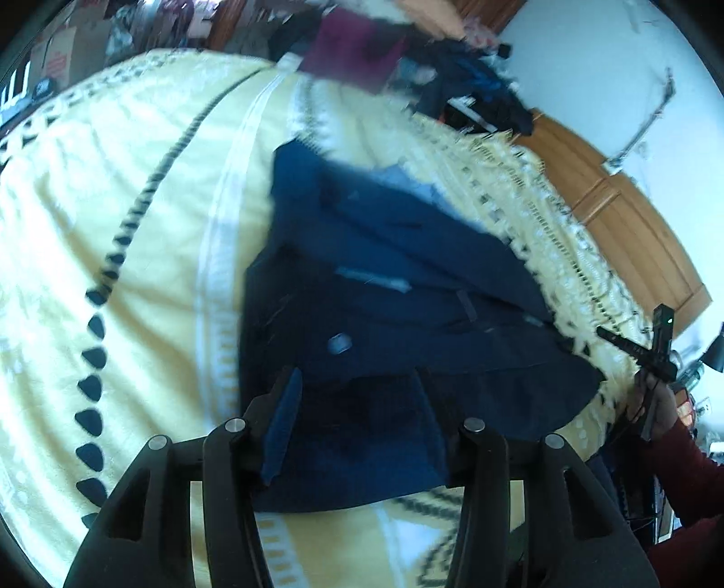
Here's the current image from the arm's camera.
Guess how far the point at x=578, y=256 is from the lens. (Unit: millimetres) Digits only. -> 790
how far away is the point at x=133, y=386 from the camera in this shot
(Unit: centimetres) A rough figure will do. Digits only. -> 11
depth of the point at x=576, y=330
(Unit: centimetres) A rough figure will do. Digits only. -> 51
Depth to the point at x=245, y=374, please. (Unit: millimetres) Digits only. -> 151
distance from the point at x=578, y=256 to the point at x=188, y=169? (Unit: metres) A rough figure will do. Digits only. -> 1.13
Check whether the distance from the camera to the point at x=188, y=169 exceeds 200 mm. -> Yes
